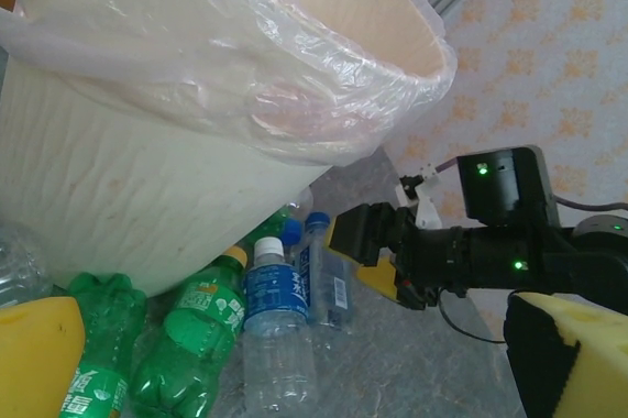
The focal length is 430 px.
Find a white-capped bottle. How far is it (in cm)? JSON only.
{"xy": [279, 362], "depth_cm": 36.2}
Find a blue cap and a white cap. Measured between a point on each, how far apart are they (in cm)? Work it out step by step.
Blue cap: at (292, 233), depth ≈ 49.4 cm
White cap: at (270, 244), depth ≈ 45.2 cm
Gap across the image ≈ 2.4 cm
Depth gap = 49.4 − 45.2 = 4.2 cm
Total distance = √(gap across the image² + depth gap²) = √(2.4² + 4.2²) = 4.8 cm
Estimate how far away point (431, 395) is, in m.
0.518
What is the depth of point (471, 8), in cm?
83.1
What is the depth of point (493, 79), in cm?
79.0
